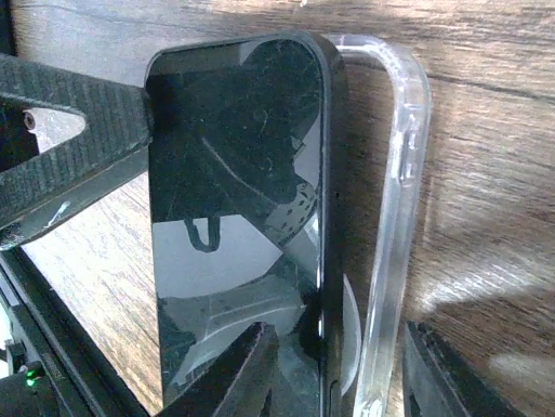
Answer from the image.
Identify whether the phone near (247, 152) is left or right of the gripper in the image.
left
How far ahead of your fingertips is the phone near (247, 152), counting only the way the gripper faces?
2.4 centimeters
